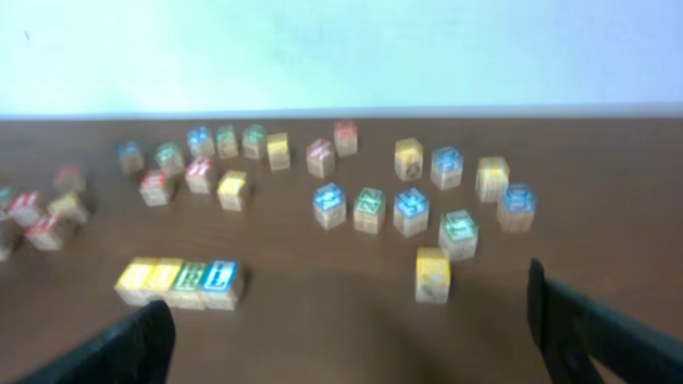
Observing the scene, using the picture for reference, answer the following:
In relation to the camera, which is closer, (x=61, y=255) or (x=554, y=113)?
(x=61, y=255)

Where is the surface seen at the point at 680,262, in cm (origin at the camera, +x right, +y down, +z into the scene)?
(34.7, 7.2, 36.2)

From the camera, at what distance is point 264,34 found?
0.575 m

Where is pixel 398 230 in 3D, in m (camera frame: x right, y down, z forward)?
(0.068, 0.046, 0.424)

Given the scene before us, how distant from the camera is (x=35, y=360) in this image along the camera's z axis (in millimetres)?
330

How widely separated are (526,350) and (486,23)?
1.464ft

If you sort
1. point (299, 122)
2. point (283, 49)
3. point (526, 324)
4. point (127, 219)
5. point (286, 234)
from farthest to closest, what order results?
point (299, 122) → point (283, 49) → point (127, 219) → point (286, 234) → point (526, 324)

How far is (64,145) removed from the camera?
644 mm

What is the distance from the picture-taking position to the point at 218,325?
1.127 feet

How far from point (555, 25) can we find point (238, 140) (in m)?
0.520

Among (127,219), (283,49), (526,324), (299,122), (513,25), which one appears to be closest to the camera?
(526,324)

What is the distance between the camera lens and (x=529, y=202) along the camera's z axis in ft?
1.309

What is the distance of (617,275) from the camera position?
1.165 feet

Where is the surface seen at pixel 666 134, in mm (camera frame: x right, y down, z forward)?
(494, -88, 535)

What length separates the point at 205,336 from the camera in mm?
337

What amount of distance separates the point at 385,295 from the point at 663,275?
27.8 centimetres

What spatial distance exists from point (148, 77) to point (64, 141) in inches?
7.85

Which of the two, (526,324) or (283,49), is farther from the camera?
(283,49)

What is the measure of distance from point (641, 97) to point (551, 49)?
0.173 metres

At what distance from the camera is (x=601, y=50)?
1.708 feet

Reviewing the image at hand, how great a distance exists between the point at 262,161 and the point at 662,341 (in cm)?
53.0

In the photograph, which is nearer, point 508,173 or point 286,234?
point 286,234

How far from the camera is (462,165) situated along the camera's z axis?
0.465 m
